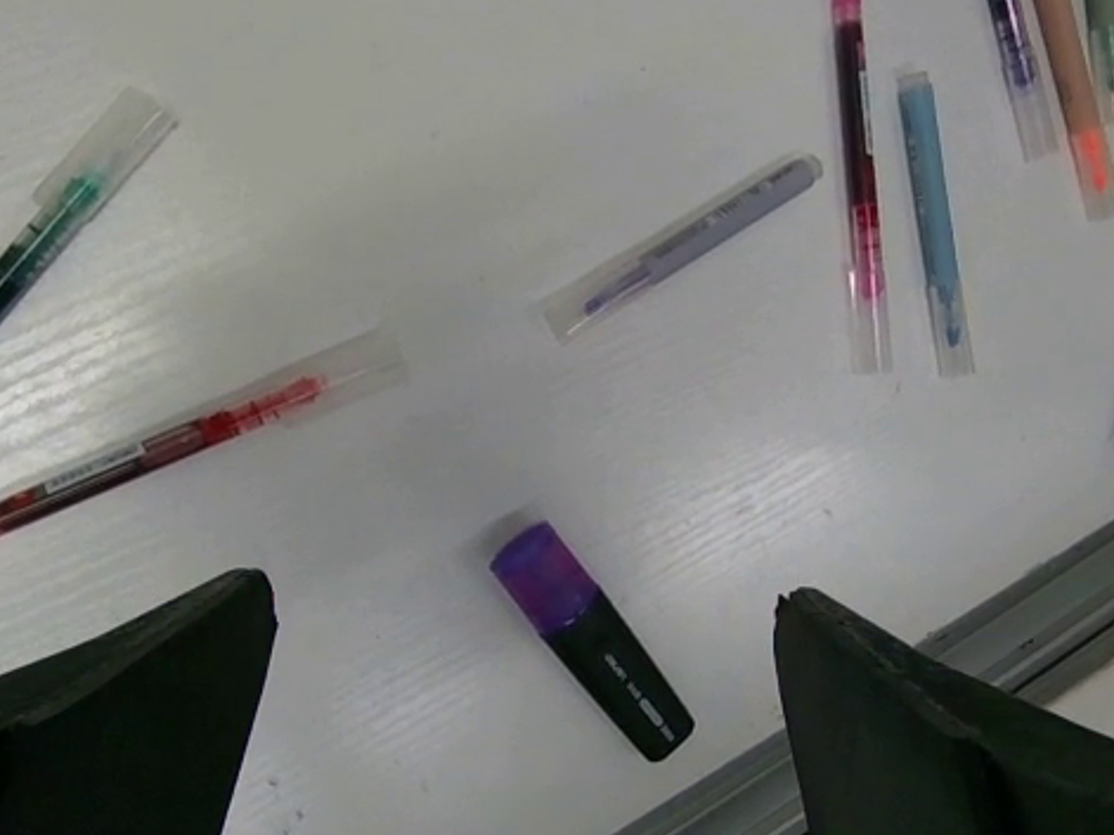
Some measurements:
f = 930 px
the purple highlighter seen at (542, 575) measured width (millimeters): 25
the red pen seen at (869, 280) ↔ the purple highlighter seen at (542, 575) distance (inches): 6.8
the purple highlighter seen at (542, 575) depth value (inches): 12.5
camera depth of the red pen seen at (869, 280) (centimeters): 36.1
